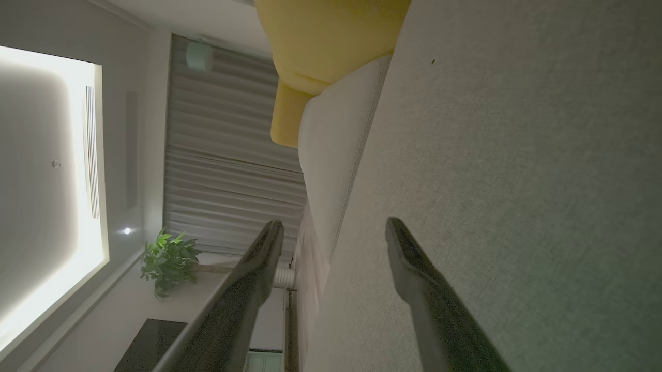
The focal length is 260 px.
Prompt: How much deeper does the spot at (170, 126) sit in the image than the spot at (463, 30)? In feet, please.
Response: 10.7 feet

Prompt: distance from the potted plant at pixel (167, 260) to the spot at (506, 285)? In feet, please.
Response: 12.2 feet

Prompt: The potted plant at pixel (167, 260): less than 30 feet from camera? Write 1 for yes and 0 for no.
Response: 1

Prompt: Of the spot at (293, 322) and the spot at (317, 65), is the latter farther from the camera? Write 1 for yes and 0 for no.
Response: 0

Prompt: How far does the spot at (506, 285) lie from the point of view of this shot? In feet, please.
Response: 0.4 feet

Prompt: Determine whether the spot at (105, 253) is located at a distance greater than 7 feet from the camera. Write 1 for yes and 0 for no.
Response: 1

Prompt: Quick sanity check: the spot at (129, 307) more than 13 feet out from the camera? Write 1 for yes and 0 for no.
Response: 0

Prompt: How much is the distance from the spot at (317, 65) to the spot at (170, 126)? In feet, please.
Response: 10.7 feet

